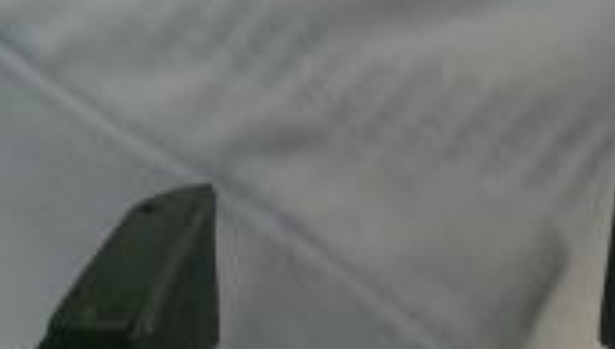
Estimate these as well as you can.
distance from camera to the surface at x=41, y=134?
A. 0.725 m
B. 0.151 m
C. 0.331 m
B

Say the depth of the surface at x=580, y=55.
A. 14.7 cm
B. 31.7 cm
A

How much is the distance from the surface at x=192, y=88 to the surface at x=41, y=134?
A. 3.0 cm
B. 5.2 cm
A

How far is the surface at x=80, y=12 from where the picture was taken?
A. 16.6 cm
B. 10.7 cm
A

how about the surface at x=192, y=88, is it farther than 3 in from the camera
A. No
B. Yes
B

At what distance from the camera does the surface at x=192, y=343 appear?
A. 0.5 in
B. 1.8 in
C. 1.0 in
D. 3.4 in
D

